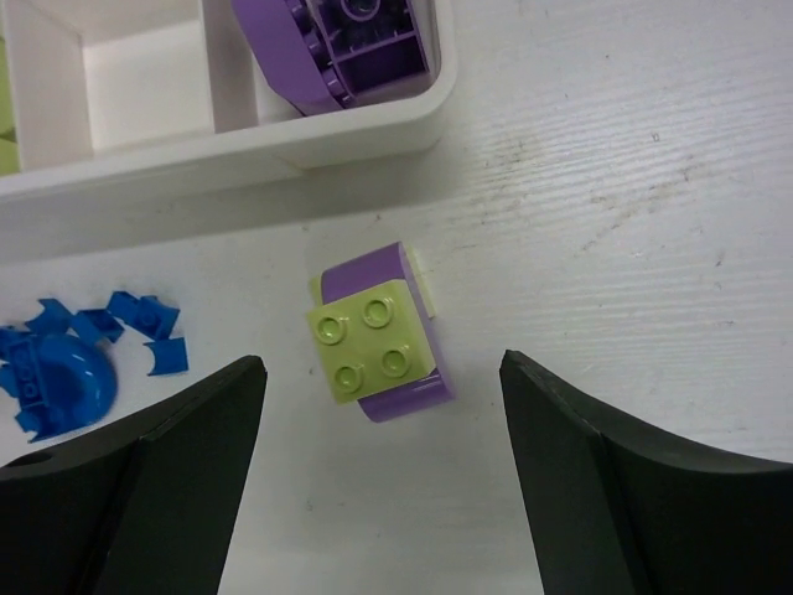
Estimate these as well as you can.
Input: Would an on-camera flash light the small blue lego at 169,352 more strongly than the yellow-green brick at 369,337?
A) no
B) yes
Output: A
Input: Suppose a person claims the yellow-green brick at 369,337 is farther from the lens than the small blue lego at 169,352. Is that person right or wrong?
A) right
B) wrong
Output: B
Input: Suppose the small blue lego at 169,352 stays put and the gripper edges left from the camera's view. Does the gap between them shrink?
A) no
B) yes
Output: B
Input: If this image is rotated 90 degrees clockwise, would the small blue lego at 169,352 end up below or above the gripper?
A) above
B) below
Output: A
